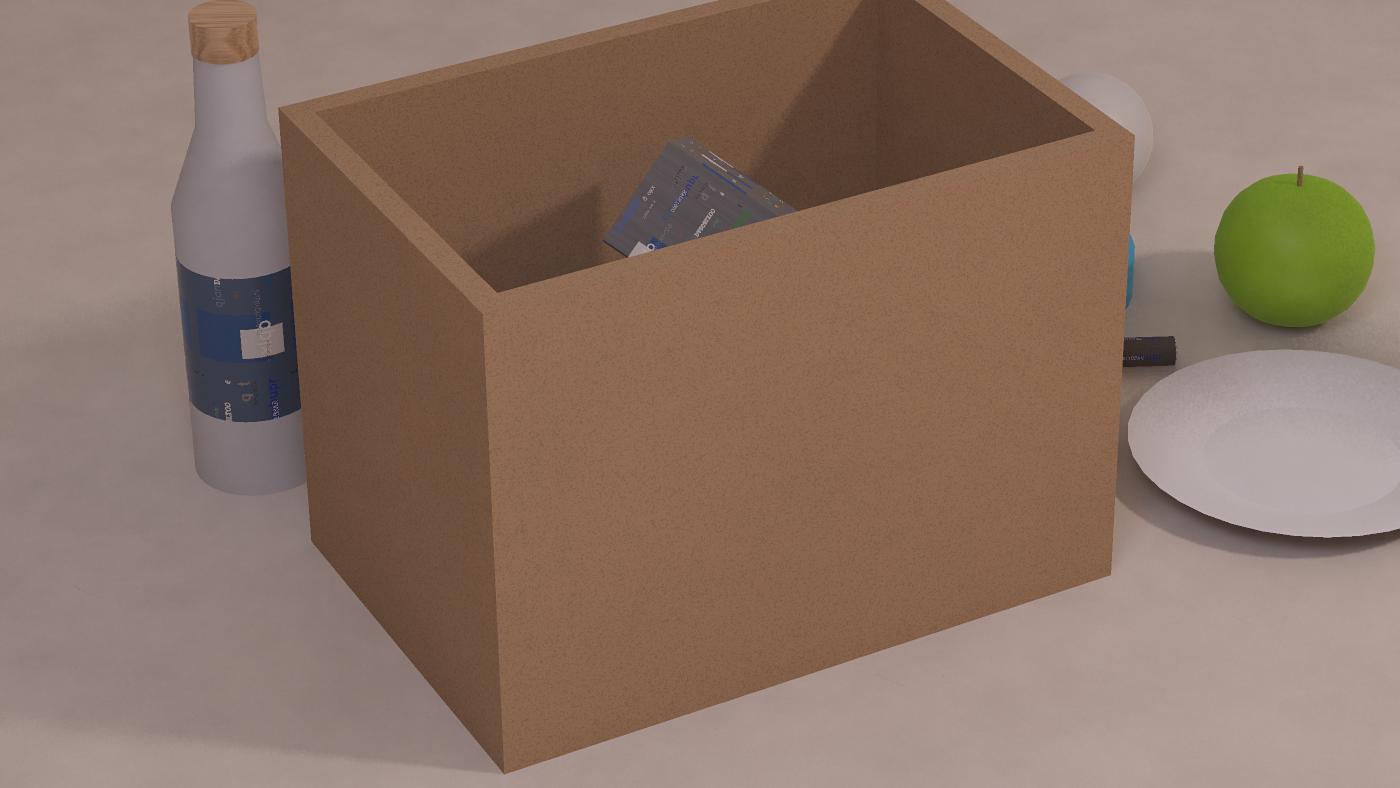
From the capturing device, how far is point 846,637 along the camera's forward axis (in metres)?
1.628

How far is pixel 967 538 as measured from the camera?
163.6cm

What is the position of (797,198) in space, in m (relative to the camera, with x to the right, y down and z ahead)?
(0.045, -0.090, 1.750)

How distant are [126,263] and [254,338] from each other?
25.3cm

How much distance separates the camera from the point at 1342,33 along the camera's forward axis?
7.070ft

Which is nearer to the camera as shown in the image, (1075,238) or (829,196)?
(1075,238)

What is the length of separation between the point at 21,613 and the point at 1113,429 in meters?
0.486

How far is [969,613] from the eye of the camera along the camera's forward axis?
1.657 meters

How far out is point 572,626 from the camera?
5.084 ft

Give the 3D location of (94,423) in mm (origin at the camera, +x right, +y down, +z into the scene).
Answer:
(-289, 14, 1809)

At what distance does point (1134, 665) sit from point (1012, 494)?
0.295 ft

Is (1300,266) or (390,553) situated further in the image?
(1300,266)

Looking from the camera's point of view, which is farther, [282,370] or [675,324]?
[282,370]

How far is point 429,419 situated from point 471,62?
0.184m

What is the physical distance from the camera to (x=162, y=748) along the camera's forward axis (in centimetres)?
158.7

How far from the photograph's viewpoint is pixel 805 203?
5.752 ft

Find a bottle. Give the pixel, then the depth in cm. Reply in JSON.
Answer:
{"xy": [236, 268], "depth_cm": 169.0}

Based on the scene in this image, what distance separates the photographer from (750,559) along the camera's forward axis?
5.185 ft
